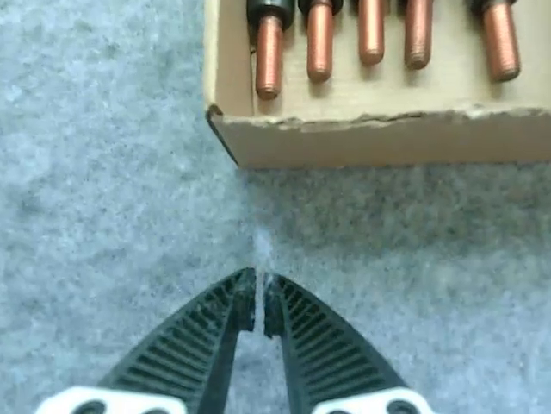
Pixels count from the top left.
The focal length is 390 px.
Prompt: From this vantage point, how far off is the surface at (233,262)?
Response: 15 centimetres

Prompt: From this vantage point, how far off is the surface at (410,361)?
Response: 14 centimetres

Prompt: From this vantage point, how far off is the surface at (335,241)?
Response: 15 centimetres

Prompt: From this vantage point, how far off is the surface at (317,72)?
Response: 15 centimetres

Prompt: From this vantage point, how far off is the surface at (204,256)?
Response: 15 centimetres

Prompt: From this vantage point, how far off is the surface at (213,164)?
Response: 15 centimetres

